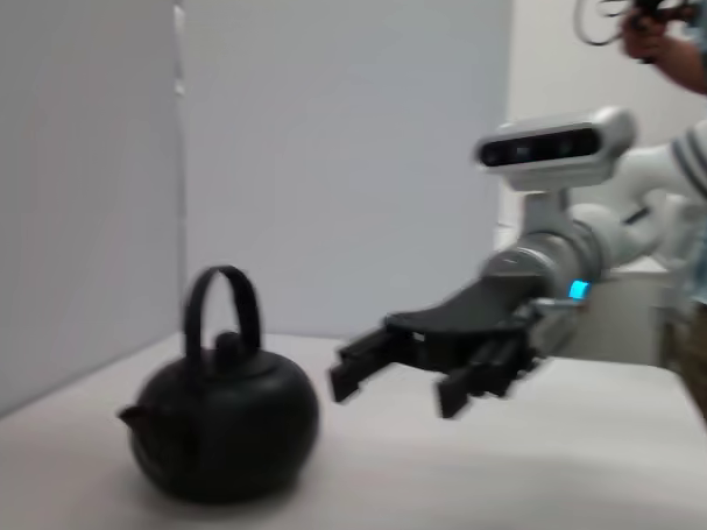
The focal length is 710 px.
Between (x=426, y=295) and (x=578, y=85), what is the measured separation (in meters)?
1.539

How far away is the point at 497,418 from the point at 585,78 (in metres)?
1.760

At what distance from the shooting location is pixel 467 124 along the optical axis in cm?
81.0

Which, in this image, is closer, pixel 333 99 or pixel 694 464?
pixel 694 464

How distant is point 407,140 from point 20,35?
412 millimetres

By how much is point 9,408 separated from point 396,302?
437mm

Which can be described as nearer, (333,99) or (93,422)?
(93,422)

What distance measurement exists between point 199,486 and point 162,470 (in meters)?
0.026

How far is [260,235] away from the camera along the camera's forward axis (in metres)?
0.887

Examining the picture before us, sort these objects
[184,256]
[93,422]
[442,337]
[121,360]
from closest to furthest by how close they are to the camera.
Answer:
[442,337], [93,422], [121,360], [184,256]

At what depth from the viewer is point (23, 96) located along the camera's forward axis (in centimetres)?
62.3

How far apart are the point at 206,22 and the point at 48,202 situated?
323 millimetres

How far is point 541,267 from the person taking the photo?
0.450 m

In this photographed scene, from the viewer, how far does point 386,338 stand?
419 mm

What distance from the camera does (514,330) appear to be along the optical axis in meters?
0.396

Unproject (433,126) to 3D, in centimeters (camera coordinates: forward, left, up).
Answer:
(81.8, -9.2, 15.9)

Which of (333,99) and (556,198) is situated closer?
(556,198)

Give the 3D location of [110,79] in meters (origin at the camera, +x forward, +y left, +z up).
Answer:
(0.740, 0.252, 0.192)

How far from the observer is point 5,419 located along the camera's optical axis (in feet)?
2.034

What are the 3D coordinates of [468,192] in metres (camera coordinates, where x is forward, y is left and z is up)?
(0.823, -0.133, 0.083)

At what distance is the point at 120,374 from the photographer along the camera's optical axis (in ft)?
2.446

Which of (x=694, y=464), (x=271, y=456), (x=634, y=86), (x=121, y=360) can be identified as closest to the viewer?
(x=271, y=456)

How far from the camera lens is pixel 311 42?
32.73 inches
